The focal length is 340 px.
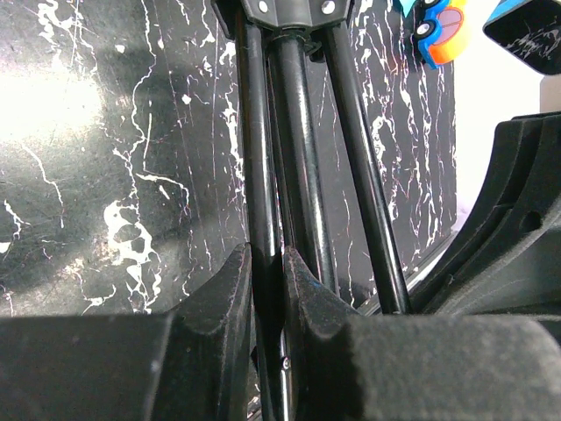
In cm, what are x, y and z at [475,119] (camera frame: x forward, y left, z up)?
(57.1, -33.9, 15.7)

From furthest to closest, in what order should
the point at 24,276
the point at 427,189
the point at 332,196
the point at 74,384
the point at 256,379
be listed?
the point at 427,189 → the point at 332,196 → the point at 256,379 → the point at 24,276 → the point at 74,384

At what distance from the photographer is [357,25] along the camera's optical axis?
36.0 centimetres

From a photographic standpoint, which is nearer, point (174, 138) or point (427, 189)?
point (174, 138)

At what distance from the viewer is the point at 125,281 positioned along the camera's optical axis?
21.4 cm

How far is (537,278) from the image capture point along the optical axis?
136 millimetres

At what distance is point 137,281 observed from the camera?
0.720 feet

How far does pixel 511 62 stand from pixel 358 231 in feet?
1.265

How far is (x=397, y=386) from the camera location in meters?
0.029

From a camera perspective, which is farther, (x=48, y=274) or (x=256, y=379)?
(x=256, y=379)

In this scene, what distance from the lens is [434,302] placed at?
0.472ft

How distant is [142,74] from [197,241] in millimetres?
115

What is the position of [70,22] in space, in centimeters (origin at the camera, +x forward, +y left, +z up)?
(18.1, 10.9, 10.2)

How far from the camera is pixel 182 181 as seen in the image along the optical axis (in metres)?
0.235

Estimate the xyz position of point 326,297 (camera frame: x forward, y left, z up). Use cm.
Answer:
(8.9, -1.4, -2.2)

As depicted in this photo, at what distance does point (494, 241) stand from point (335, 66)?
10.1 centimetres

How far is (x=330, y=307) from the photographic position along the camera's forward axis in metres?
0.083

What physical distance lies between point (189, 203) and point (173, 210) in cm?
1.3

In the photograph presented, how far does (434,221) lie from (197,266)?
1.443 ft

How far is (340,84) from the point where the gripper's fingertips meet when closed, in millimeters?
83

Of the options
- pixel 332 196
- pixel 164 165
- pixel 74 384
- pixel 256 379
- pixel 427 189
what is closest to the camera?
pixel 74 384

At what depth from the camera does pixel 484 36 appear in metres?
0.531

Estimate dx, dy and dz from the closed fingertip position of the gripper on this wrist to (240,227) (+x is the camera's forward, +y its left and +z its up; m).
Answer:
(0.125, 0.025, 0.007)

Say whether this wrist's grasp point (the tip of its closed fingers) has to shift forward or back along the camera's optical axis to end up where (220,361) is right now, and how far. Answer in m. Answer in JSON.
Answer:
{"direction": "back", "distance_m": 0.099}

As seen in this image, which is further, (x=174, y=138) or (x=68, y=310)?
(x=174, y=138)

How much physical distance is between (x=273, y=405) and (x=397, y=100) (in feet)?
1.331

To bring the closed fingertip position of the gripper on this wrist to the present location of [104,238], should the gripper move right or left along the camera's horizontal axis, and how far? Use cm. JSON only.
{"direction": "left", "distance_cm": 9.9}
